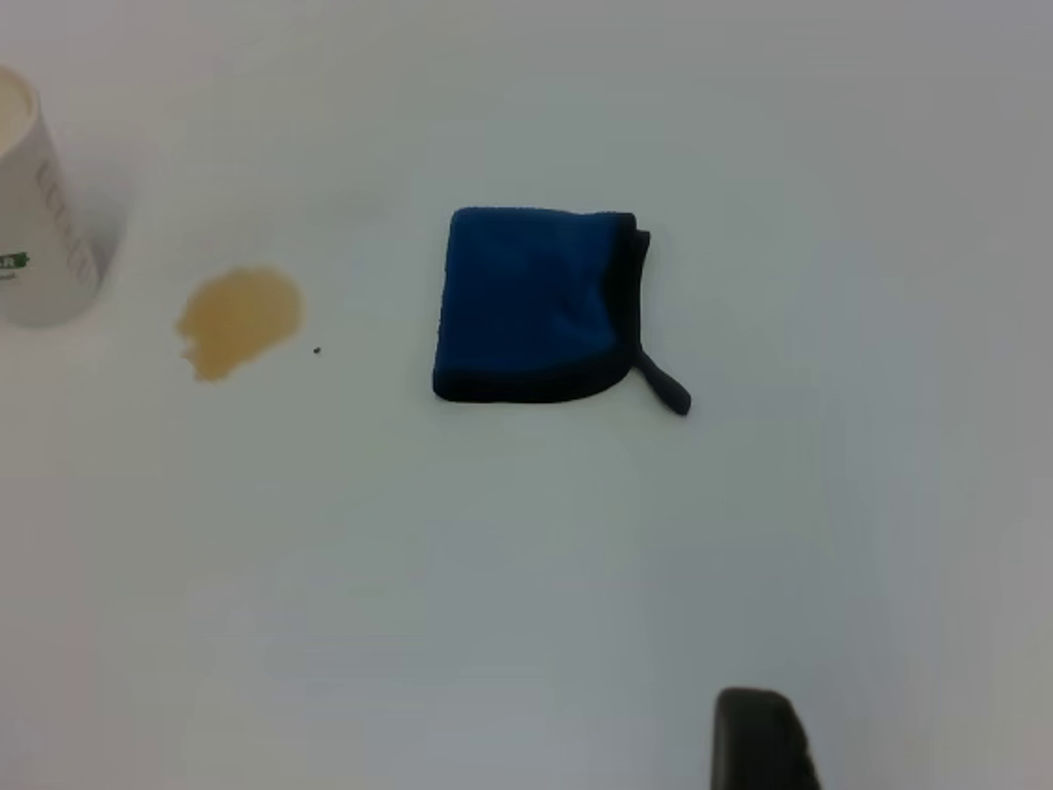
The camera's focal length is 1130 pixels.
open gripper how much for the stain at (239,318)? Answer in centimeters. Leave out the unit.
6.8
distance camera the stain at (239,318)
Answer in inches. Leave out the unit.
24.0
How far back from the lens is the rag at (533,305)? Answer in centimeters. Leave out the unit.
59.6
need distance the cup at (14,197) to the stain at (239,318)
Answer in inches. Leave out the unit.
4.8
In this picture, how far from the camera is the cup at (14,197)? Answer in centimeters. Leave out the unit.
53.3
